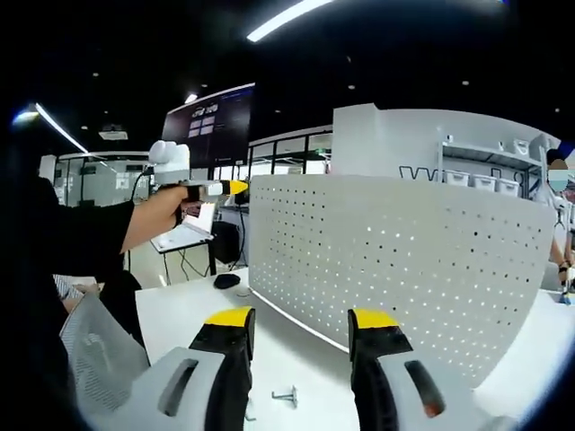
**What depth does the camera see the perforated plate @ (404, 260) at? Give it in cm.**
26.5 cm

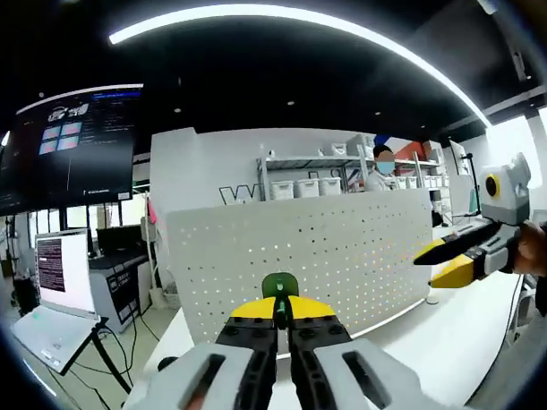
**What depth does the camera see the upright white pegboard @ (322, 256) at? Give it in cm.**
37.8 cm

